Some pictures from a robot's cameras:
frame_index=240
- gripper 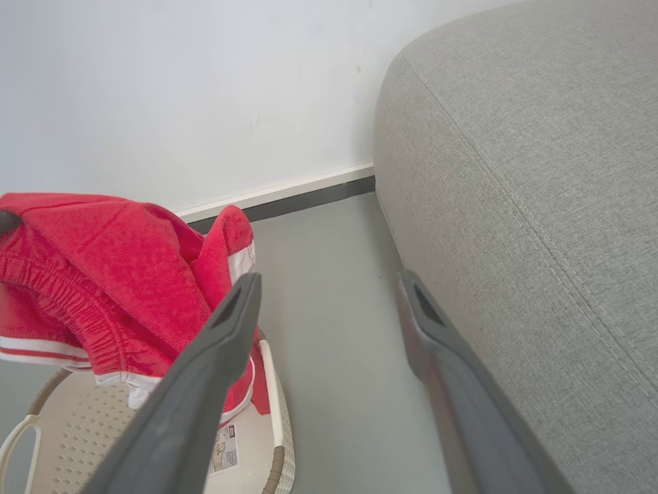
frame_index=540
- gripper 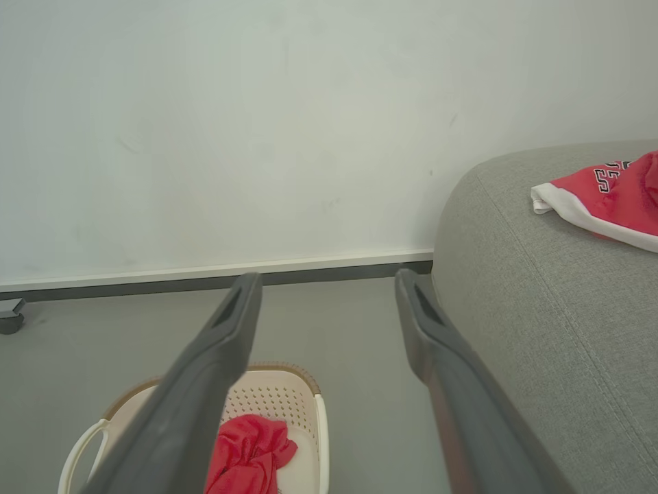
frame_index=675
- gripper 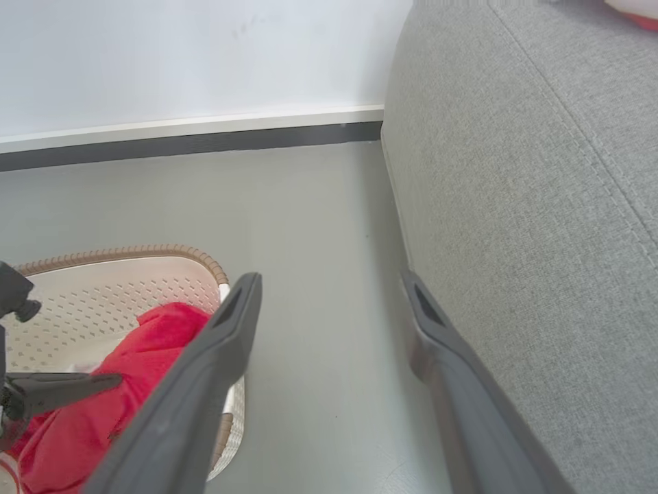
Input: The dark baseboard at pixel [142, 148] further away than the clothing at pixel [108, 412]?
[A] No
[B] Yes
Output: B
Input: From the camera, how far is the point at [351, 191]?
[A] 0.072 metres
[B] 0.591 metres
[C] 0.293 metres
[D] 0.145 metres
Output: B
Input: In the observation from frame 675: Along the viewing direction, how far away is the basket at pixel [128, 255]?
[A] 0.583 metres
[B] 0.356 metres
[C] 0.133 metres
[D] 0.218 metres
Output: B
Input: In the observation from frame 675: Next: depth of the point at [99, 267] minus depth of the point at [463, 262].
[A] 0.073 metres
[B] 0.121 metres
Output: B
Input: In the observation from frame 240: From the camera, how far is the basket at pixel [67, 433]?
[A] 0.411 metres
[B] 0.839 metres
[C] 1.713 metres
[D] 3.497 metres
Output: A
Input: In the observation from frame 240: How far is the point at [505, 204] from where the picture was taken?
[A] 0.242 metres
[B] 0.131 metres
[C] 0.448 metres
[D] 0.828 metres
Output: A
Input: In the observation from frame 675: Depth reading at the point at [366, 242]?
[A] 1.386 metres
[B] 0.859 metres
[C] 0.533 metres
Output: C
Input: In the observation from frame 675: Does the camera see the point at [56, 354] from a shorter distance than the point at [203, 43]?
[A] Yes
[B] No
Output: A
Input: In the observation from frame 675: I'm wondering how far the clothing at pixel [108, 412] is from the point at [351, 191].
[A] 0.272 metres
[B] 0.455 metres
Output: B
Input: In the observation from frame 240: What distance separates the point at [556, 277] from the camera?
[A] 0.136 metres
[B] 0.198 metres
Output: B
